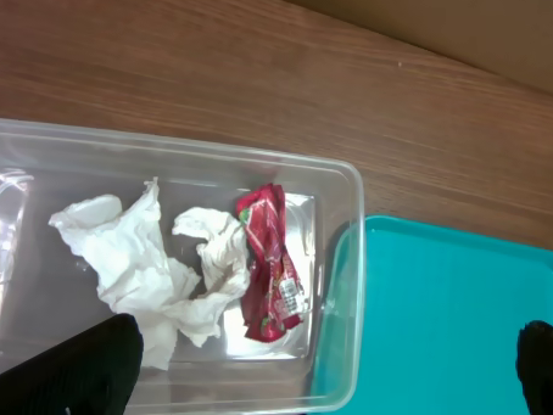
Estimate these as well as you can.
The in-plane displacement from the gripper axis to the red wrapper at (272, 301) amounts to 52 mm to the left and 160 mm down.
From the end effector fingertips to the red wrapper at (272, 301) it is 259 mm.
